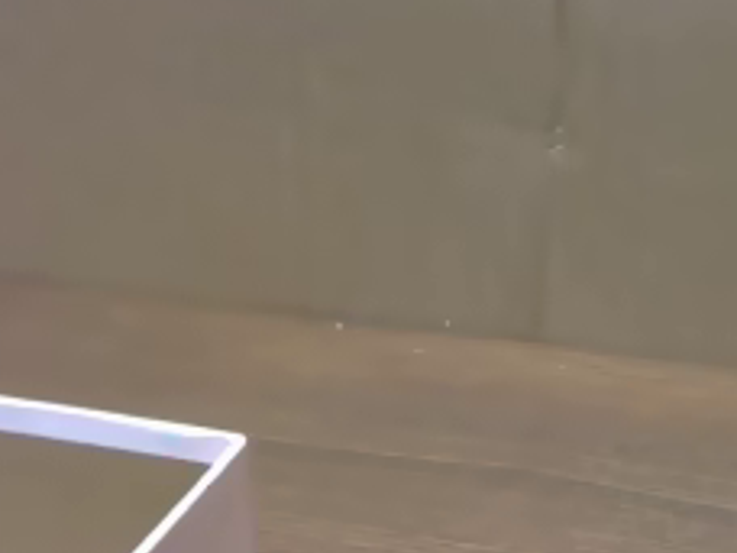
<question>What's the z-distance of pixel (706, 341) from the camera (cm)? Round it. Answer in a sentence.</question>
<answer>In this image, the depth of pixel (706, 341) is roughly 60 cm.</answer>
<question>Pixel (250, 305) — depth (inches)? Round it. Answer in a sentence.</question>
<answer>The camera is separated from pixel (250, 305) by 27 in.</answer>
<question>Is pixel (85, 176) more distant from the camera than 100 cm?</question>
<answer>no</answer>
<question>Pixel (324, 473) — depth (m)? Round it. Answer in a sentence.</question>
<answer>The depth of pixel (324, 473) is 0.49 m.</answer>
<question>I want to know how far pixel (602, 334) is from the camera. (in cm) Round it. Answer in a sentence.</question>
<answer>Pixel (602, 334) has a depth from the camera of 62 cm.</answer>
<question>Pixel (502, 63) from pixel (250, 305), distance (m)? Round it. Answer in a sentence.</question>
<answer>Pixel (502, 63) and pixel (250, 305) are 0.23 m apart.</answer>
